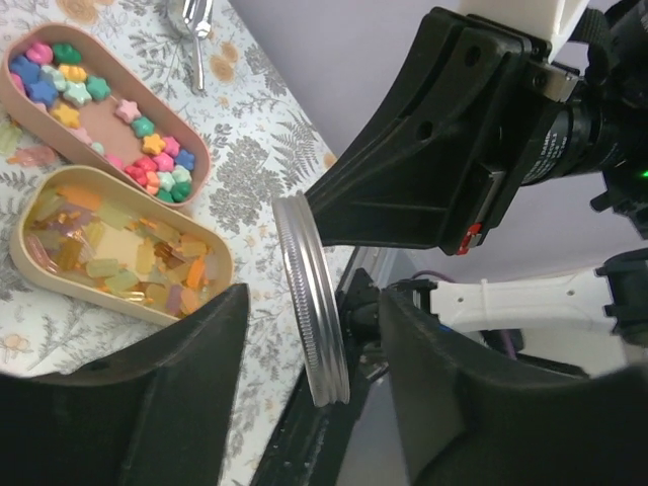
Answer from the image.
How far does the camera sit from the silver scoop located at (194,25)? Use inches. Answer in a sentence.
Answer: The silver scoop located at (194,25) is at a depth of 20.6 in.
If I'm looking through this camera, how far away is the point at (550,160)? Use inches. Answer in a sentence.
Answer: From the lens, the point at (550,160) is about 7.7 in away.
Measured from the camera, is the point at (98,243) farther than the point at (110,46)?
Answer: no
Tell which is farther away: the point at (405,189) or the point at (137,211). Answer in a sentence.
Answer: Of the point at (405,189) and the point at (137,211), the one with the larger depth is the point at (137,211).
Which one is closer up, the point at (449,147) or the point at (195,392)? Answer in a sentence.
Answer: Measured from the camera, the closer of the point at (449,147) and the point at (195,392) is the point at (195,392).
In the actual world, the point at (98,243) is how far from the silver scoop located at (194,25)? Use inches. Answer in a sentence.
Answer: The silver scoop located at (194,25) lies at a distance from the point at (98,243) of about 13.3 in.
